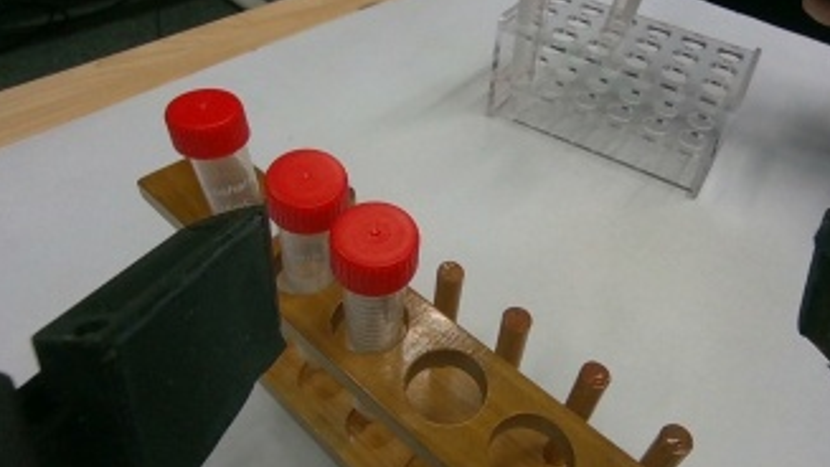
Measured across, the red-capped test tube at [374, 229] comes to 0.018 metres.
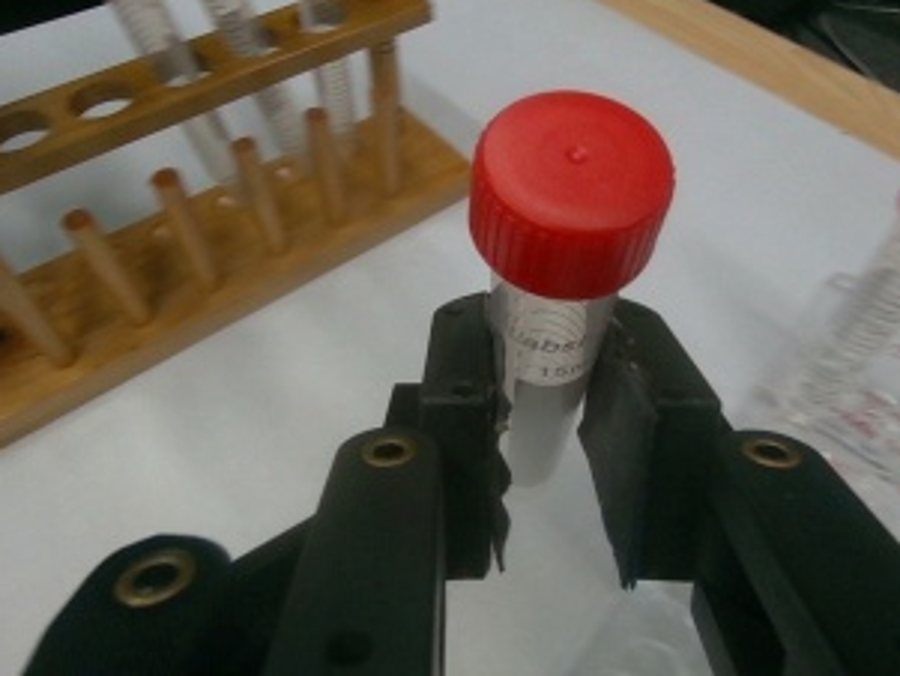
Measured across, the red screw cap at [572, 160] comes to 0.016 metres.
